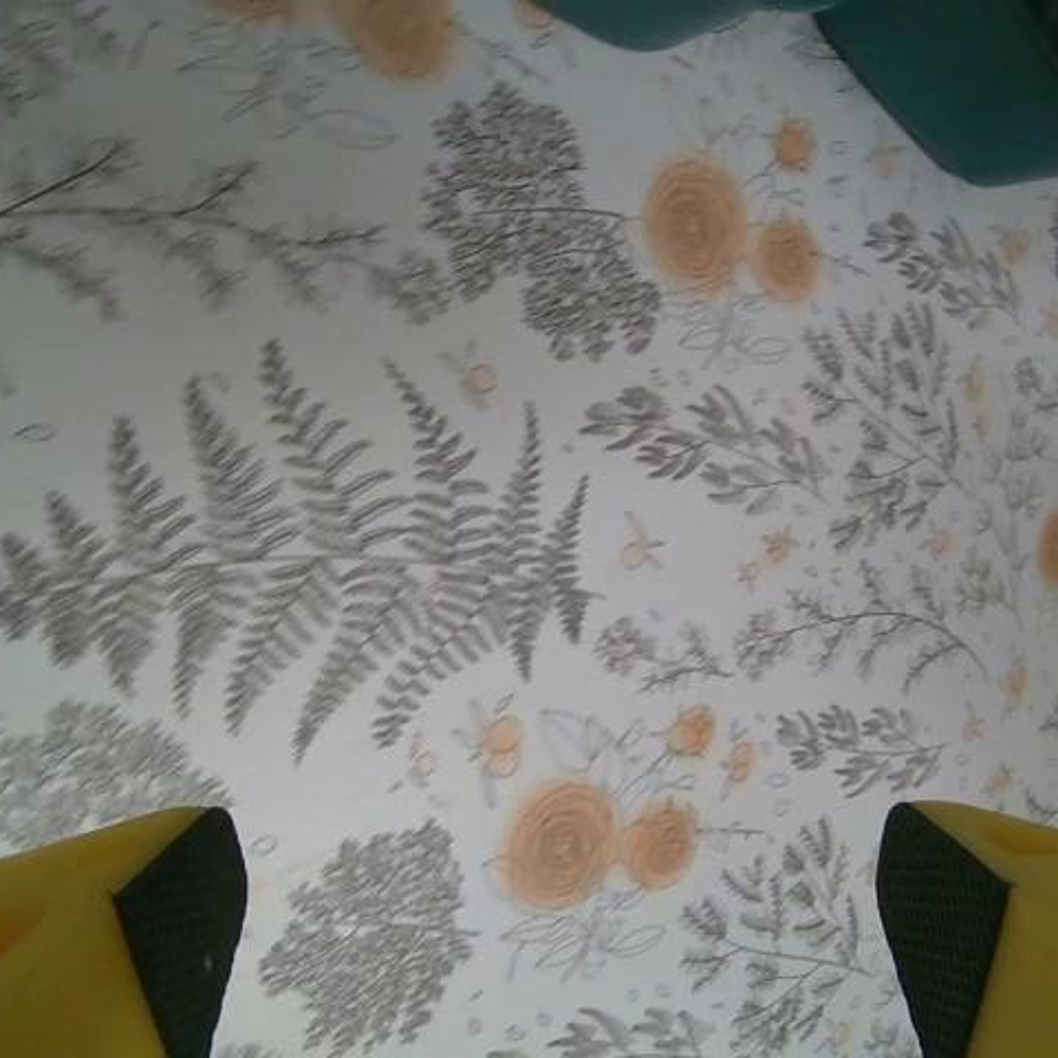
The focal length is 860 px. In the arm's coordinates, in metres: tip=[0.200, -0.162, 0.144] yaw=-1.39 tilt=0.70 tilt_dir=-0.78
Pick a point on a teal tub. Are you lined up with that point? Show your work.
Teal tub: pixel (1012, 89)
Spot straight below the gripper: (239, 646)
Gap right in the image: about 0.221 m
Gap up in the image: about 0.155 m
Image right, in the arm's axes = (cos(yaw), sin(yaw)) = (cos(-1.39), sin(-1.39)) = (0.180, -0.984)
Image up, in the arm's axes = (-sin(yaw), cos(yaw)) = (0.984, 0.180)
Move = gap right * image right + gap up * image up = 0.221 * (0.180, -0.984) + 0.155 * (0.984, 0.180) = (0.192, -0.190) m
New position = tip + move = (0.200, -0.162) + (0.192, -0.190) = (0.392, -0.352) m
Distance to move = sqrt(0.192^2 + (-0.190)^2) = 0.270 m
Lined up (within 0.02 m)? 0.270 >= 0.02, so no
